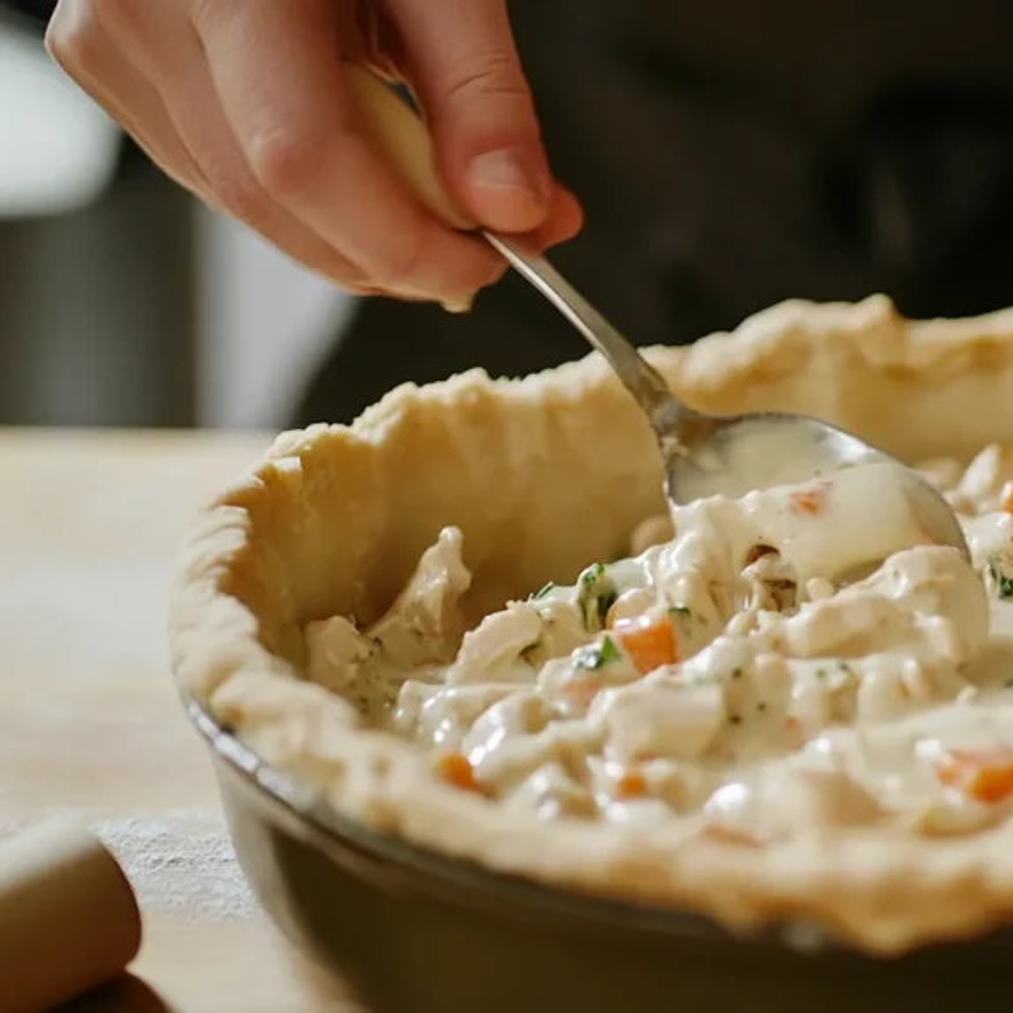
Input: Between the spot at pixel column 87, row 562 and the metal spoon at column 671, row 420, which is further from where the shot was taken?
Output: spot at pixel column 87, row 562
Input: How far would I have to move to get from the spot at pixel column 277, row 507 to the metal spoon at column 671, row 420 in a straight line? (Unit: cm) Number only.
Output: 6.9
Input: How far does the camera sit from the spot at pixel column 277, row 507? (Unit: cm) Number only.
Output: 45.6
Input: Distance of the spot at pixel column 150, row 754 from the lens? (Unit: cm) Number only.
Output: 47.7
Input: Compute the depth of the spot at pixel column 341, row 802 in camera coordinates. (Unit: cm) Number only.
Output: 36.8
